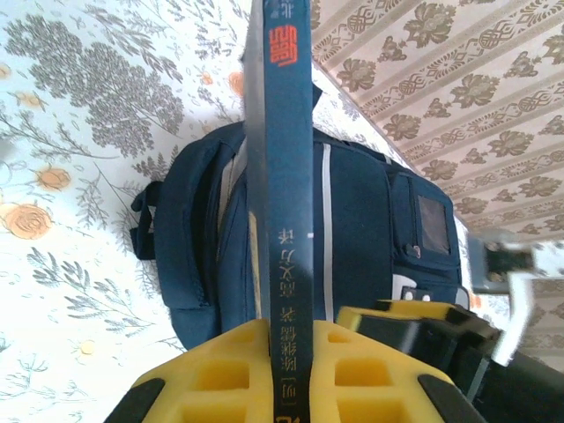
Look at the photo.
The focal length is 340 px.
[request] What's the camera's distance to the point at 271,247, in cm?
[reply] 6.4
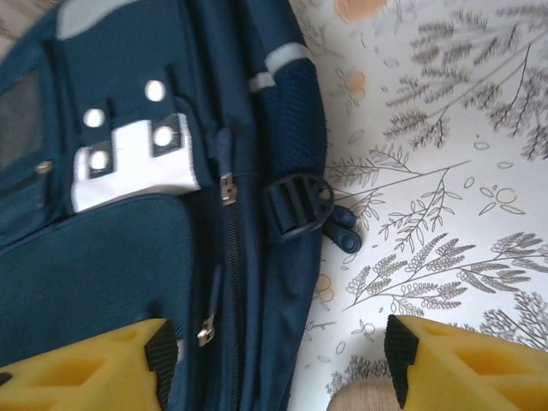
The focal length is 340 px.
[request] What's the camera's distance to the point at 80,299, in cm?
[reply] 22.0
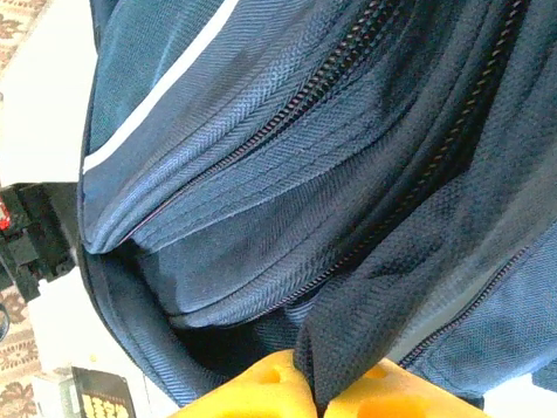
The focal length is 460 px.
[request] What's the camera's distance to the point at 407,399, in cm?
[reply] 7.0
